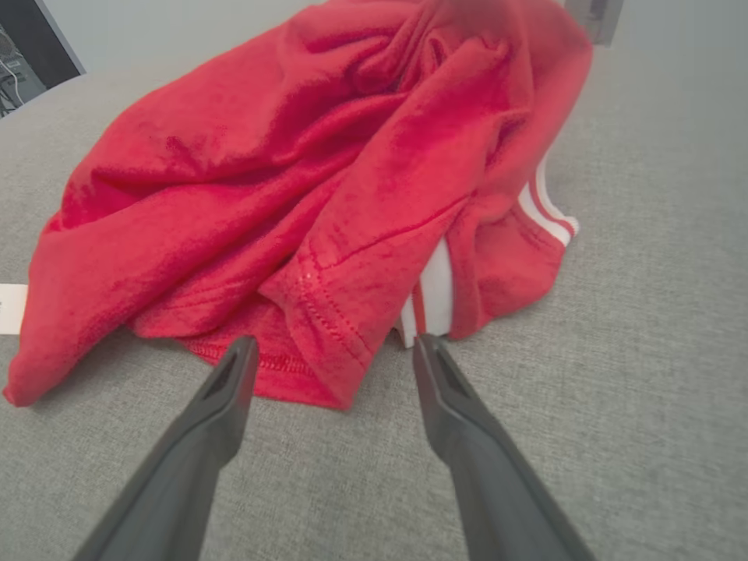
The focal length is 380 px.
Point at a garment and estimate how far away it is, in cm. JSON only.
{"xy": [315, 194], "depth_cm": 14.0}
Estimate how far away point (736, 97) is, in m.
0.20
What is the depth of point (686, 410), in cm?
11.8
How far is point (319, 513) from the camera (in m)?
0.13
